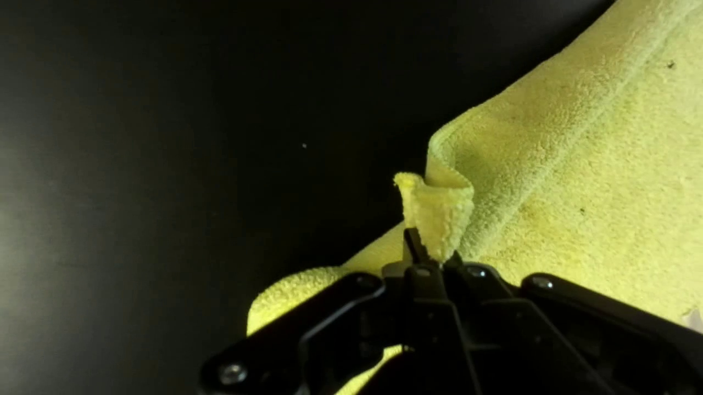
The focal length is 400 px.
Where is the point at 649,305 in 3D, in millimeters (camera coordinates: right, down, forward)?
(186, 67, 254)

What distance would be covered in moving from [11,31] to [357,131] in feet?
0.489

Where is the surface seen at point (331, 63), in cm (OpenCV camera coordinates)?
(-1.1, -6.7, 19.8)

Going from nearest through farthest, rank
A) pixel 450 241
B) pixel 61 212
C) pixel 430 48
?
1. pixel 450 241
2. pixel 61 212
3. pixel 430 48

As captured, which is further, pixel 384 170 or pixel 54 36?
pixel 384 170

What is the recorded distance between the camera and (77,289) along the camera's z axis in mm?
190

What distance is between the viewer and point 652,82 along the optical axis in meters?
0.215

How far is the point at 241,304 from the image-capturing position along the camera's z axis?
0.215m

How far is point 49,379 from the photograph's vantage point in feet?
0.646

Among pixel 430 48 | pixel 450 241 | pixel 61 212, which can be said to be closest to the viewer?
pixel 450 241

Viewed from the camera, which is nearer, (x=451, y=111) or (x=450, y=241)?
(x=450, y=241)

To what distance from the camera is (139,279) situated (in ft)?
0.647

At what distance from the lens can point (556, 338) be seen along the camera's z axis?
0.090 metres

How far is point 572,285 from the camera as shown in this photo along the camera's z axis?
121 millimetres

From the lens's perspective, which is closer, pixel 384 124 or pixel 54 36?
pixel 54 36

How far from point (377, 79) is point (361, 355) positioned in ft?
0.454

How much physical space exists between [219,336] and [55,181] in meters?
0.107

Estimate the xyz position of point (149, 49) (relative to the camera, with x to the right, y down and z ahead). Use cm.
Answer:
(-8.8, -6.5, 17.4)

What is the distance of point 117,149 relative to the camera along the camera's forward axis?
0.591ft

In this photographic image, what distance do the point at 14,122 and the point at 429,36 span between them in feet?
0.629

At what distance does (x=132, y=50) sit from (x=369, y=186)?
0.127m

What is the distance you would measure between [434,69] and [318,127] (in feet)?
0.230

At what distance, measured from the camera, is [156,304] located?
0.202 metres
